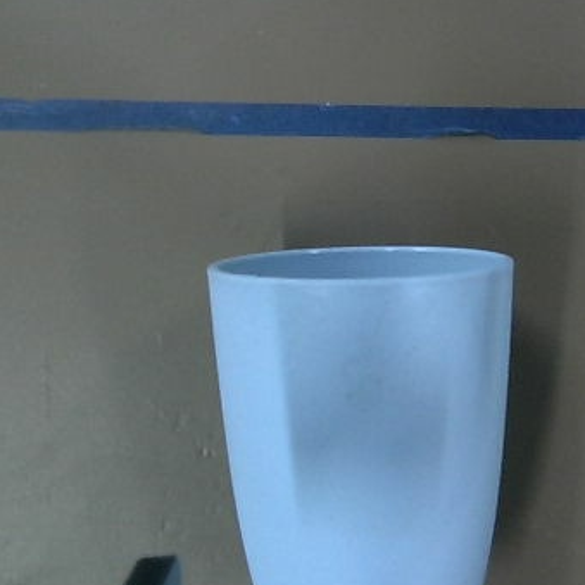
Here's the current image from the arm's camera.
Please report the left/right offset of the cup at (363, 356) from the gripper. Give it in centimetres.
1.2 centimetres left

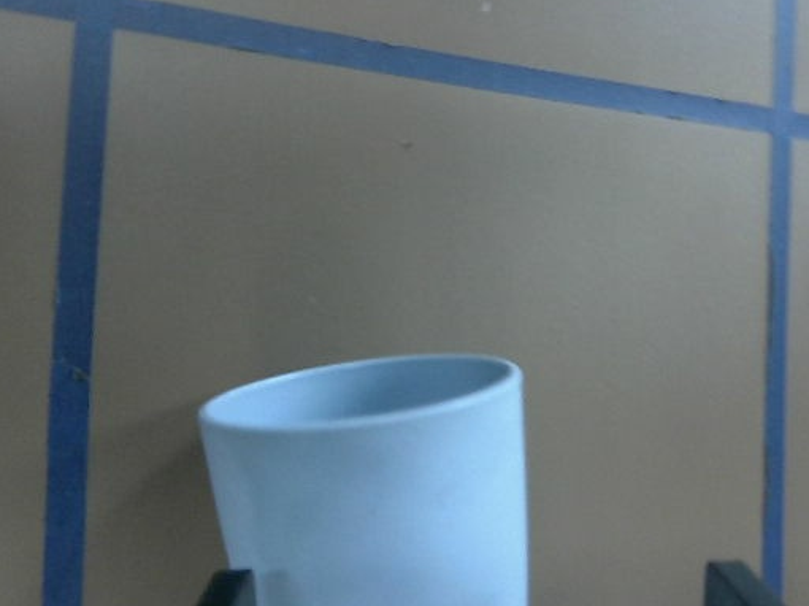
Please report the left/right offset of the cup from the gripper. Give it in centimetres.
2.2 centimetres left

